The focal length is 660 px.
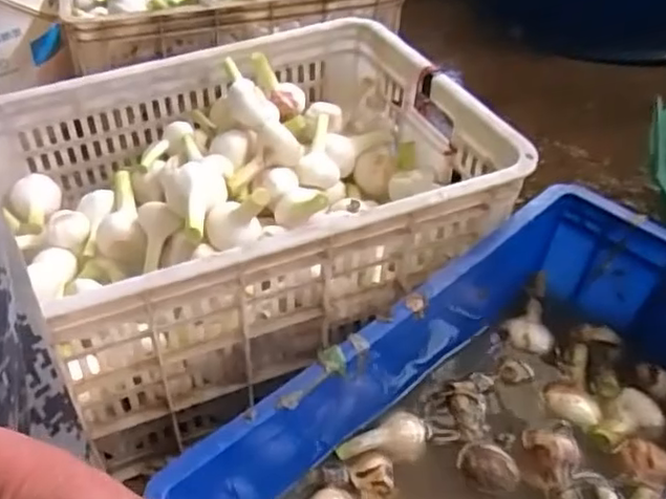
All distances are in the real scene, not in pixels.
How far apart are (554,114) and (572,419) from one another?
0.733 m

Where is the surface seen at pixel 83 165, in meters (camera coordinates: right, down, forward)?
(-0.319, -0.108, 0.797)

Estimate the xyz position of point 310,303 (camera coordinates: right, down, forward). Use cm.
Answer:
(-2.3, 5.0, 62.6)

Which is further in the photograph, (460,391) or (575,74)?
(575,74)

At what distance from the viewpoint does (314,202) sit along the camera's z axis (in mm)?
652

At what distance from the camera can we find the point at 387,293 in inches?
26.10

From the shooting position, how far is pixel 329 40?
83.8cm

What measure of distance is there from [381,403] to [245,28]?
0.596 metres

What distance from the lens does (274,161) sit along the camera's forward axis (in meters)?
0.715

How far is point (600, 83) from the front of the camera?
1.322 m

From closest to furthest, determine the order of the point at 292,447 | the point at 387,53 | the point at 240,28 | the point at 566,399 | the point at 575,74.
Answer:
1. the point at 292,447
2. the point at 566,399
3. the point at 387,53
4. the point at 240,28
5. the point at 575,74

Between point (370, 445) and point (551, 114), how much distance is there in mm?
826

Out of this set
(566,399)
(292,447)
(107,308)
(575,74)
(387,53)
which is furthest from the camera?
(575,74)

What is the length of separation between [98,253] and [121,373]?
0.177 m

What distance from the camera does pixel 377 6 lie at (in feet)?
3.261

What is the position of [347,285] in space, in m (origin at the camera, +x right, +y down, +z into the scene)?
(0.012, 0.036, 0.679)

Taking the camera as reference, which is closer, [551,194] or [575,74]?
[551,194]

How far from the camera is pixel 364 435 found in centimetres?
61.4

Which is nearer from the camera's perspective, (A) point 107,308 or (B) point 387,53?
(A) point 107,308

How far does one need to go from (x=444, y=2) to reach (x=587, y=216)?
1.096 meters

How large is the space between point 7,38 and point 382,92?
1.962ft

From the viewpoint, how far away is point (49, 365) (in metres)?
0.471

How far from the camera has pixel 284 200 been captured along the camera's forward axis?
69.8cm
